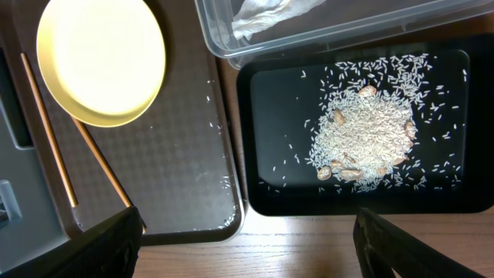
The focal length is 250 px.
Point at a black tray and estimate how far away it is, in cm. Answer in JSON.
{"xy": [272, 120], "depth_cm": 32.5}
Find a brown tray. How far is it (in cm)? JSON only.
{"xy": [167, 153], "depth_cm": 35.7}
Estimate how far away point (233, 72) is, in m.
0.322
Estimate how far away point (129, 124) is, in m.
0.357
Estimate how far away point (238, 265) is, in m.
0.377
